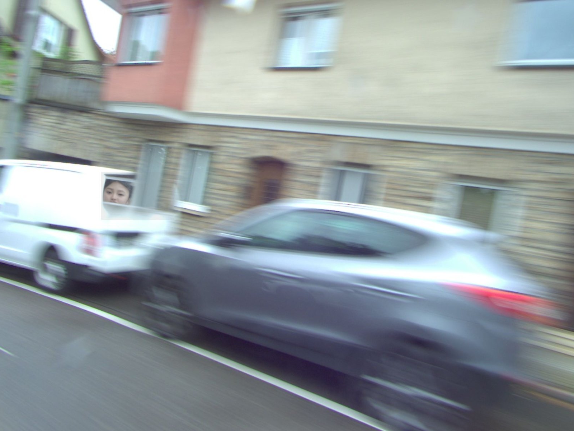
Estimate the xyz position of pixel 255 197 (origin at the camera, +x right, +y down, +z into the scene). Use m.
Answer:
(-0.71, -0.40, 8.09)

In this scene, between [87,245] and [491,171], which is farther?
[491,171]

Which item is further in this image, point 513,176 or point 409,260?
point 513,176

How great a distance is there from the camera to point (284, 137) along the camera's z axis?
7539mm

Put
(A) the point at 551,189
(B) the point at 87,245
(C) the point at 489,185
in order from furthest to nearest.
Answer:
(C) the point at 489,185 → (A) the point at 551,189 → (B) the point at 87,245

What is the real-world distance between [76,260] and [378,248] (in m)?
4.10

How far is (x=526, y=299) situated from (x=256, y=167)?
6.39m

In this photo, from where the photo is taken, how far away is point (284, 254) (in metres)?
3.26

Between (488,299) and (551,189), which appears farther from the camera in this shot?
(551,189)

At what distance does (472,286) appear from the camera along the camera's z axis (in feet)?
8.21

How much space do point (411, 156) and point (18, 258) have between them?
646 cm

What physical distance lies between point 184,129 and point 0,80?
762 centimetres

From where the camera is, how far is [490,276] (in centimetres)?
253

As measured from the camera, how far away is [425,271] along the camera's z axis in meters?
2.69

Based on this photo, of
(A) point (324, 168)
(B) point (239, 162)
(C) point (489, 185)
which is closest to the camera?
(C) point (489, 185)

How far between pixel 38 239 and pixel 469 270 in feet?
18.2

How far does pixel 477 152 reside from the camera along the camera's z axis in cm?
575

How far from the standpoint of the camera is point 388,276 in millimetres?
2751

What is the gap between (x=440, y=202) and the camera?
594 cm

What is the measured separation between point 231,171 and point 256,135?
3.08ft

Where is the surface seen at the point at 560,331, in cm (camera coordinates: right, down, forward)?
(395, 161, 494)

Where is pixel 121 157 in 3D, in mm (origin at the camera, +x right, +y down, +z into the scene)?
(-4526, -1521, 9899)

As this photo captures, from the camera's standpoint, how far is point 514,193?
18.3ft
